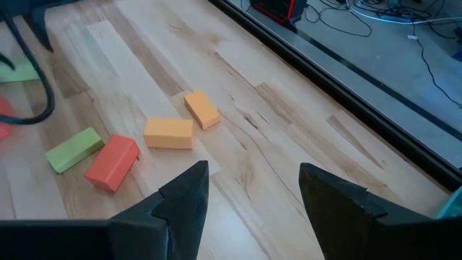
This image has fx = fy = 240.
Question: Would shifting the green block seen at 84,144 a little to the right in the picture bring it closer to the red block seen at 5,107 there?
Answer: no

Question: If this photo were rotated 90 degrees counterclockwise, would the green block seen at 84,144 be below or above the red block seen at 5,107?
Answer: above

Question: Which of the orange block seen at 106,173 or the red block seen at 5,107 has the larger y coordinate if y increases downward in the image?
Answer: the orange block

